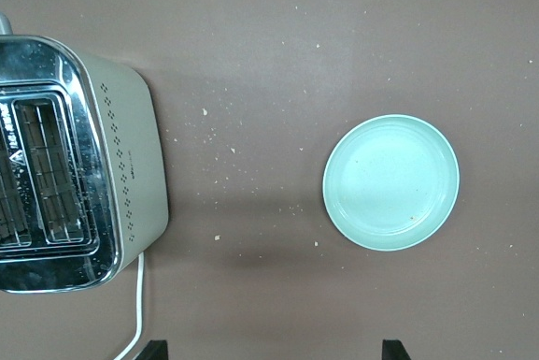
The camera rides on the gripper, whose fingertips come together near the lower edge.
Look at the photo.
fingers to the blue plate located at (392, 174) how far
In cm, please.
Approximately 41.7 centimeters
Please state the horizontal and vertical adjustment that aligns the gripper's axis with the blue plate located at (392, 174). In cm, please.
14.8 centimeters right, then 8.3 centimeters up
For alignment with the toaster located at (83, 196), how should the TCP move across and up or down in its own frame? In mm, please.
200 millimeters left, then 59 millimeters up
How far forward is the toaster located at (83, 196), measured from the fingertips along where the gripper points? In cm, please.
Approximately 19.0 centimeters
